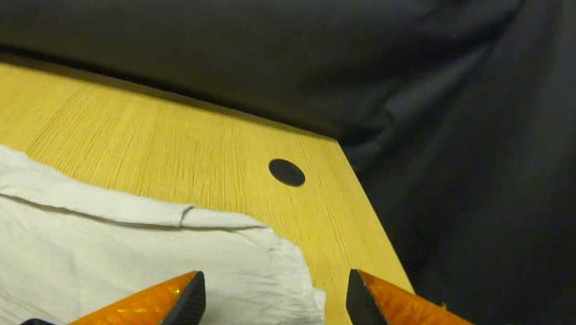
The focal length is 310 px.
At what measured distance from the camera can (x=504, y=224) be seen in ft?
1.64

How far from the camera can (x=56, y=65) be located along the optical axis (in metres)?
0.35

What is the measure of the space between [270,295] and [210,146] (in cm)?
23.3

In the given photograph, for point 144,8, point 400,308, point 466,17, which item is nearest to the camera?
point 400,308

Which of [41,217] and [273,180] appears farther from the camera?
[273,180]

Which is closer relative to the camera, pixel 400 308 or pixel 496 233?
pixel 400 308

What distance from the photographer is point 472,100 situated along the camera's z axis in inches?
22.65

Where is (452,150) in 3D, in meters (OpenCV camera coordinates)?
(0.380, -0.029, 0.622)

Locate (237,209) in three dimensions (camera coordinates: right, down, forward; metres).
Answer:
(-0.053, 0.057, 0.313)

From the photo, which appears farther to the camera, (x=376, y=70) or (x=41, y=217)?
(x=376, y=70)

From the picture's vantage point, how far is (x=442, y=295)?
0.56 m

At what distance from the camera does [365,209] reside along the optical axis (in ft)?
1.42

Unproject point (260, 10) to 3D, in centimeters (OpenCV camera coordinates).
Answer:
(-3.5, -22.4, 34.6)

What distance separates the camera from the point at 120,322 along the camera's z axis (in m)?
0.09

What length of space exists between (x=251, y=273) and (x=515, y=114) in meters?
0.63

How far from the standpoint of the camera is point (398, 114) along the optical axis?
0.58 meters

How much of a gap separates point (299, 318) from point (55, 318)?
0.19 meters

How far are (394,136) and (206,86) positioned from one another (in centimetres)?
40.5

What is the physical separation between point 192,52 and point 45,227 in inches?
12.46

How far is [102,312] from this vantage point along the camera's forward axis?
8.8 centimetres

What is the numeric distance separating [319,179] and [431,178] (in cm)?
35.5

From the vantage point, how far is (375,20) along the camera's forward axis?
1.298 feet

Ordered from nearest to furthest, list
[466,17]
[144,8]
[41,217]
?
1. [41,217]
2. [144,8]
3. [466,17]
